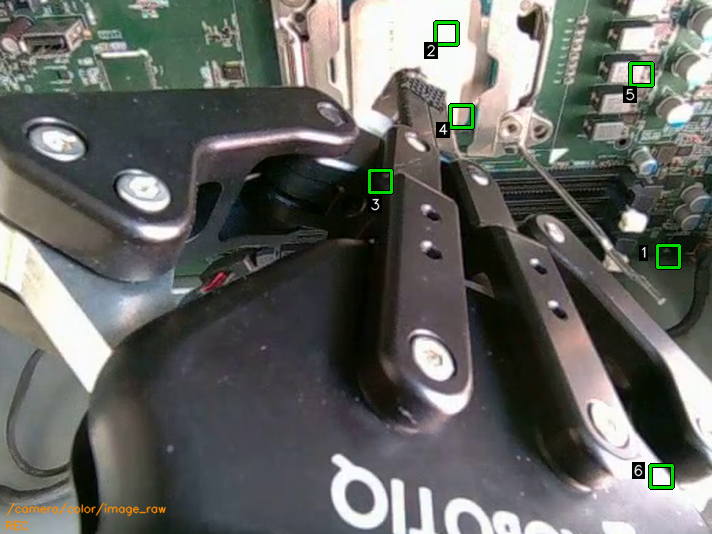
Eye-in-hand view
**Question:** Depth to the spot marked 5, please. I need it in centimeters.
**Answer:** 18.4 cm

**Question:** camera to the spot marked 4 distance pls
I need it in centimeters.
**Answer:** 18.4 cm

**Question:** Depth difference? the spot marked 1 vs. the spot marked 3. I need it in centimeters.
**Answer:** 14.2 cm

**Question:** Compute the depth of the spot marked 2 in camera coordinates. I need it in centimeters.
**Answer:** 16.6 cm

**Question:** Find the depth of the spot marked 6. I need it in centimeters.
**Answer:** 7.3 cm

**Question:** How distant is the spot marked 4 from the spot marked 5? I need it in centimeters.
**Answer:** 6.2 cm

